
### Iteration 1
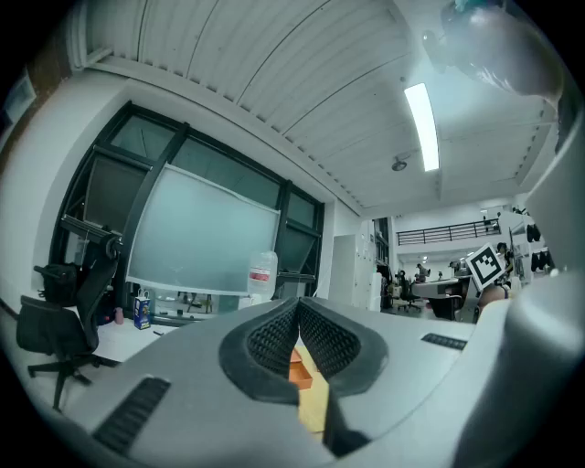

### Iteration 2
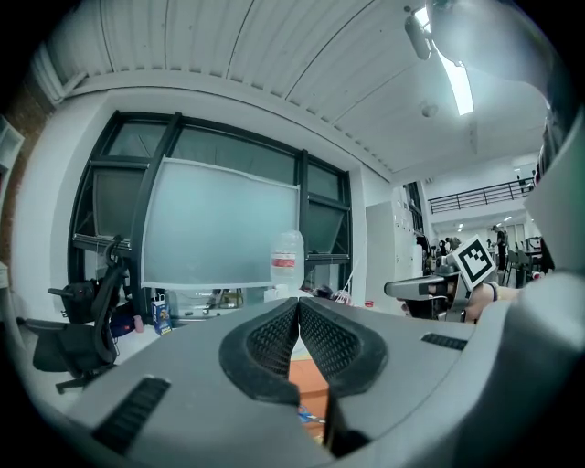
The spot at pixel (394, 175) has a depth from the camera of 8 feet.

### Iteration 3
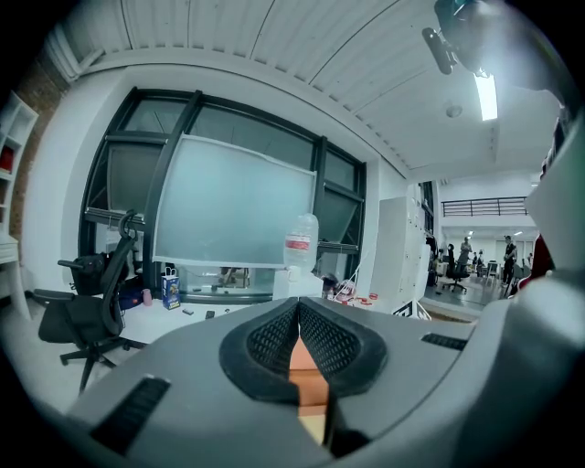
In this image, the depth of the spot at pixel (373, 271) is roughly 6 feet.
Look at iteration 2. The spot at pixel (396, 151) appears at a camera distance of 6 feet.
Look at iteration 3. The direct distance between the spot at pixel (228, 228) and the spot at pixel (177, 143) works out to 3 feet.
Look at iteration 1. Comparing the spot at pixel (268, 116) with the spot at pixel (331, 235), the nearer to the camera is the spot at pixel (268, 116).
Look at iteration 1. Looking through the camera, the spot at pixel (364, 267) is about 7 feet away.
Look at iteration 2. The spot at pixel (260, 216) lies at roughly 5 feet from the camera.
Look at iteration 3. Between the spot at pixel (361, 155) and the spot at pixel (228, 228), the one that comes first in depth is the spot at pixel (228, 228).
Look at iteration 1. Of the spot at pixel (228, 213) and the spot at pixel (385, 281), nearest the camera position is the spot at pixel (228, 213).
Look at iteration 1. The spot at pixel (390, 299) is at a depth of 12 feet.
